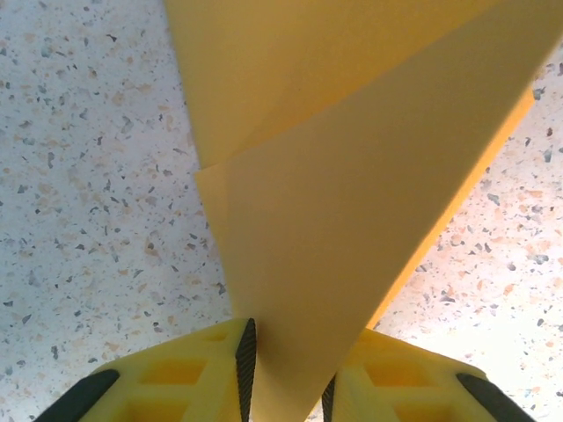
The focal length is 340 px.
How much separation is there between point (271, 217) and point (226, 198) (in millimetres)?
17

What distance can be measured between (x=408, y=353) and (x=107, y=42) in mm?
120

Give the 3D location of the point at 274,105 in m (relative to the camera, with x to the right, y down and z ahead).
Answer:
(-0.002, -0.031, 0.101)

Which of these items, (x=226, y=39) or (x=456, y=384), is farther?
(x=226, y=39)

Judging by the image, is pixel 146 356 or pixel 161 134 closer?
pixel 146 356

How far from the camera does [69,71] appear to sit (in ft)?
0.351

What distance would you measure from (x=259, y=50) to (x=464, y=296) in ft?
0.314

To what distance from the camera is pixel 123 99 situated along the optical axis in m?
0.106

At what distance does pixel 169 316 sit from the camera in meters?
0.108

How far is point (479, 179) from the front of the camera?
3.97 inches

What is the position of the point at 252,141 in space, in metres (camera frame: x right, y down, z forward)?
(-0.008, -0.020, 0.101)

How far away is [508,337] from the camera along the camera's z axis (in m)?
0.102

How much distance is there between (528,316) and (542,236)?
0.080ft

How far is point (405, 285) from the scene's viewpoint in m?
0.103

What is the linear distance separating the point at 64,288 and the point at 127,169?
44 millimetres

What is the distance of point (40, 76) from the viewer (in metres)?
0.108

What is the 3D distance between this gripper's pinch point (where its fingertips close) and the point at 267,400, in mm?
27

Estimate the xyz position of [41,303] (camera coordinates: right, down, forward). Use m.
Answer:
(-0.078, 0.030, 0.110)

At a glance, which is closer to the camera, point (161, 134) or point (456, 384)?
point (456, 384)

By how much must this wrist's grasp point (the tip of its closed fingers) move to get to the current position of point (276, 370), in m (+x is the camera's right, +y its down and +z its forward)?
(-0.003, 0.012, 0.006)

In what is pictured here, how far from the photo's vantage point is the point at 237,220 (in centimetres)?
9.9

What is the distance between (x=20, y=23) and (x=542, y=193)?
0.553 ft

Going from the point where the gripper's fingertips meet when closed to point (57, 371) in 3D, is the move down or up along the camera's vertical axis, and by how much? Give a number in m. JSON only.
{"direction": "down", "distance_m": 0.018}

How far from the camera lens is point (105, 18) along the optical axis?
10.6 cm

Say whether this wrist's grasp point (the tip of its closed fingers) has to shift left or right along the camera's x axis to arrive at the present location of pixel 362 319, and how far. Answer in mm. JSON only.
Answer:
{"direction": "right", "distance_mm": 17}
